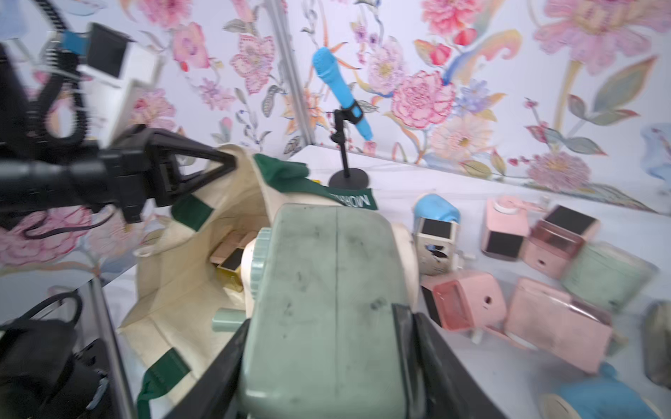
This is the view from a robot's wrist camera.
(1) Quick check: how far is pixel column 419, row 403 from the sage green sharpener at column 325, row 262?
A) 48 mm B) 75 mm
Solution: A) 48 mm
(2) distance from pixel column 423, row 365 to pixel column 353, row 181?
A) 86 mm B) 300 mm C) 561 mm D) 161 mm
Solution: C) 561 mm
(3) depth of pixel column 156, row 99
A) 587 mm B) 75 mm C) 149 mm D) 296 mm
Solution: A) 587 mm
